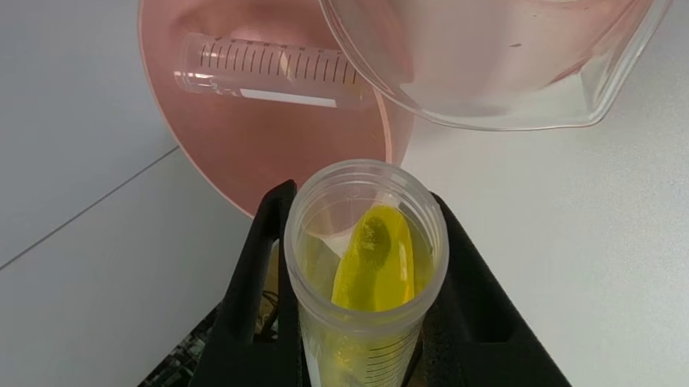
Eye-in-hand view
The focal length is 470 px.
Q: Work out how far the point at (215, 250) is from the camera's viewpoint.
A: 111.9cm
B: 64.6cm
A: B
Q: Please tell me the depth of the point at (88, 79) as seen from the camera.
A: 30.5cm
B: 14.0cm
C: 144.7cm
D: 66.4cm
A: A
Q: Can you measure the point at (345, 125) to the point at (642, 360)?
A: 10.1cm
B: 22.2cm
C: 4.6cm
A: B
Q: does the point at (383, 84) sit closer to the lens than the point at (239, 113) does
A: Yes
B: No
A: A
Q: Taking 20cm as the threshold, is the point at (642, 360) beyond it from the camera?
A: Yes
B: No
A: A
